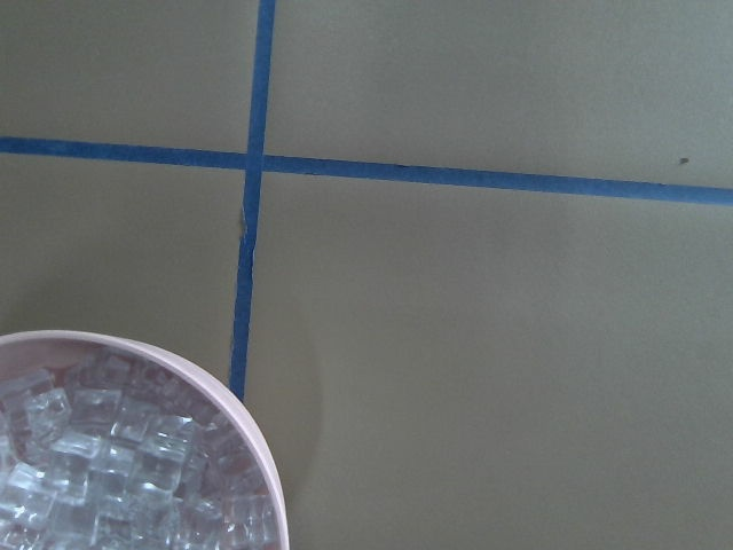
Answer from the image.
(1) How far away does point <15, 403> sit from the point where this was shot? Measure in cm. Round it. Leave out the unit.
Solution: 27
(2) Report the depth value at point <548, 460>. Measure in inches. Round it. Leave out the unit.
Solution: 13
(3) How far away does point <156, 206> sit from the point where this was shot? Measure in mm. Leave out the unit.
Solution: 324
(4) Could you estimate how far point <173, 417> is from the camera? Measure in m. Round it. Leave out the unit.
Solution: 0.28
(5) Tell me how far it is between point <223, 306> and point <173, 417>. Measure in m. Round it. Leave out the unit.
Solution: 0.07
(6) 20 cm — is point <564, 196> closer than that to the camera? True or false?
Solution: false
